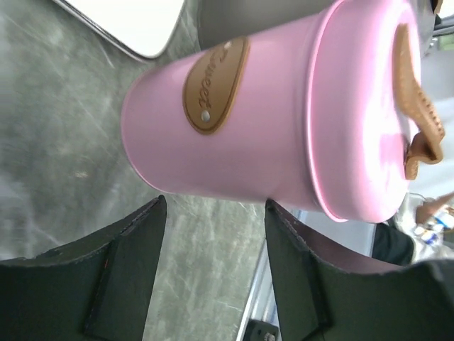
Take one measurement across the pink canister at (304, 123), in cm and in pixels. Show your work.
Real size: about 17.7 cm
Edges: (134, 167), (423, 94)
Size in pixels = sqrt((423 - 134)^2 + (167 - 94)^2) = 298 px
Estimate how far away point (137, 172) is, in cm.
20.5
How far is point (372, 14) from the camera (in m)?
0.102
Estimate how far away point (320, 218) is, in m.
0.486
